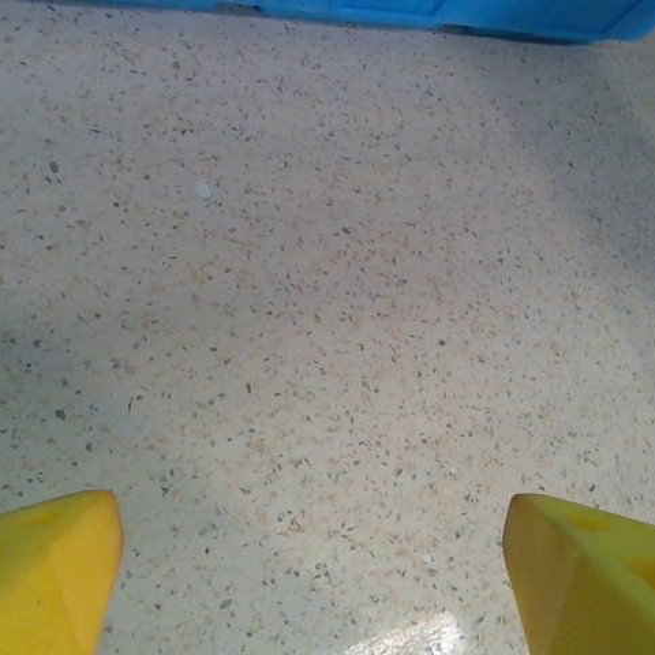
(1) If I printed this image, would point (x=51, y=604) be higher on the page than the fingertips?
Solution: no
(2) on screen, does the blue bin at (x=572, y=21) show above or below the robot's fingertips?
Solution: above
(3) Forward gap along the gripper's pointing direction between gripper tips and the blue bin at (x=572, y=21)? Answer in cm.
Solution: roughly 33.9 cm
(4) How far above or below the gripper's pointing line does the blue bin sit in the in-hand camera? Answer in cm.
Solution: up: 9.5 cm
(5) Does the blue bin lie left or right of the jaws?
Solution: right
